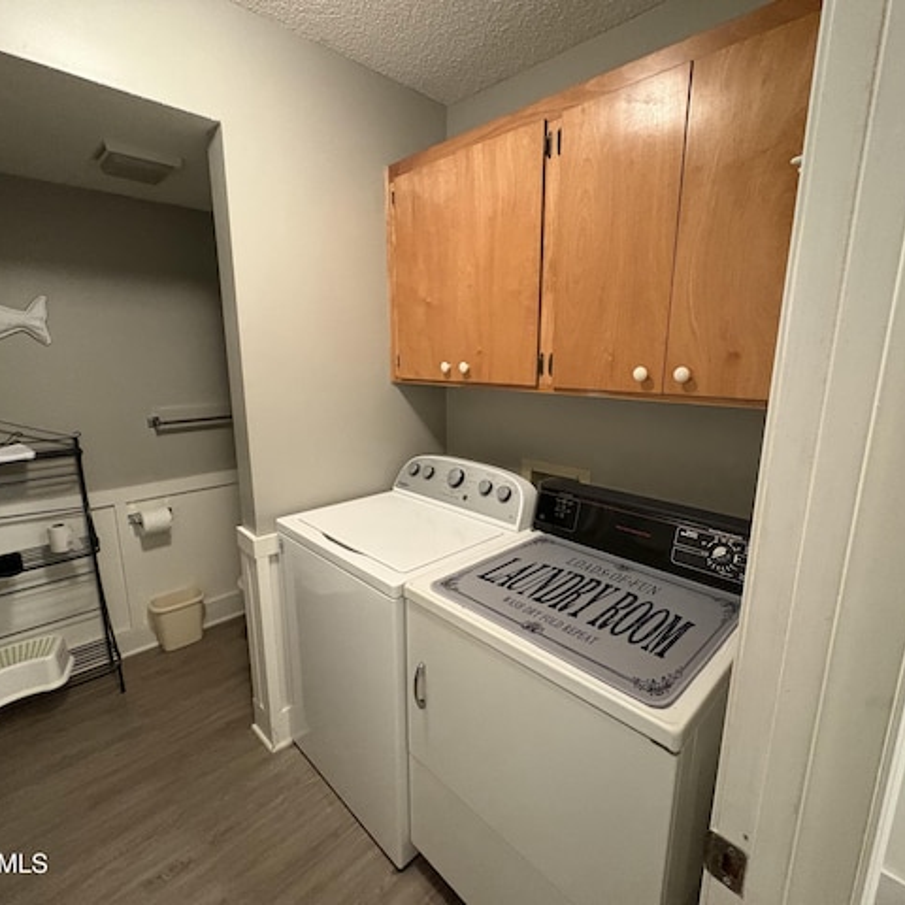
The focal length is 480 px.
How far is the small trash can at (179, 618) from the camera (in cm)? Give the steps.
Opposite edges: (176, 589), (176, 650)
Physical size ≈ 30.8 cm
Apparent size = 650 - 589 = 61 px
Distance = focal length * physical size / apparent size = 480 * 30.8 / 61 = 242.4 cm
